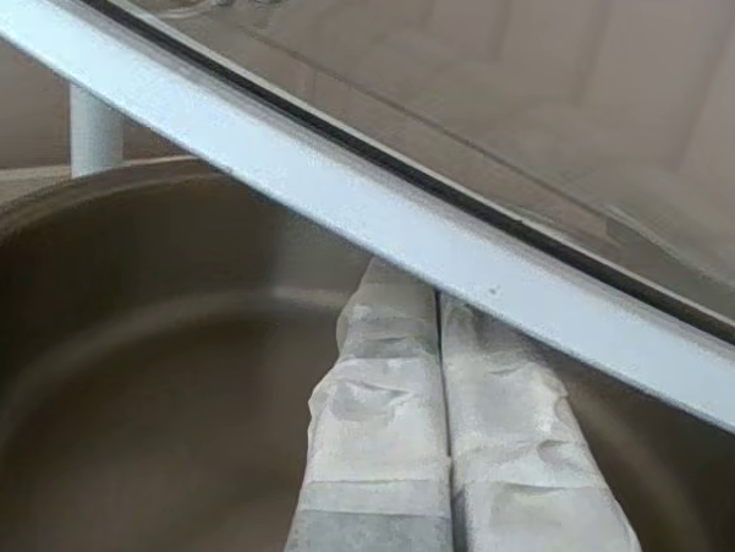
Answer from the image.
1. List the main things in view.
taped gripper fingers, round brownish basin, pale rim, glassy panel, pale post
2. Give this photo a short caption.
Taped gripper over a round basin
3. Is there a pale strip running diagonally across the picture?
Yes, a pale strip slants down from the upper left to the right.
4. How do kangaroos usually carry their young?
Mother kangaroos carry their joeys in a pouch on the belly.
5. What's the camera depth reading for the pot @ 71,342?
354 millimetres from the camera.
